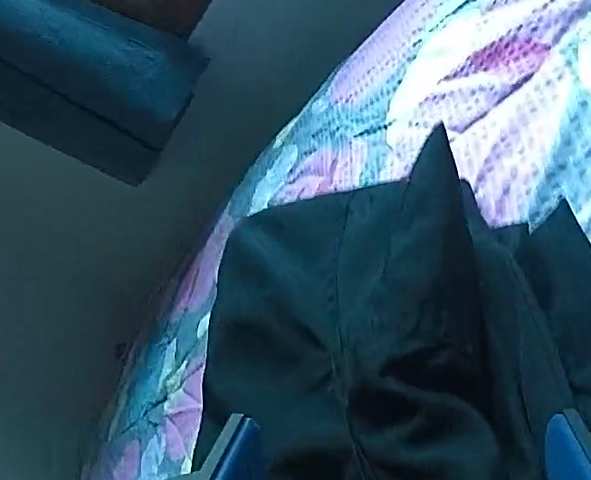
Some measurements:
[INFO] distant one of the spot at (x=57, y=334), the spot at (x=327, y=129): the spot at (x=57, y=334)
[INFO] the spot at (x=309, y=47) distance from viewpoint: 32 in
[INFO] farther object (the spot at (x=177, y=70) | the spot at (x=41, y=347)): the spot at (x=41, y=347)
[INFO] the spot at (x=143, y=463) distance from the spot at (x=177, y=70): 23 in
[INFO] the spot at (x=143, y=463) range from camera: 25 in
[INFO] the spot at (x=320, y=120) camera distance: 23 in
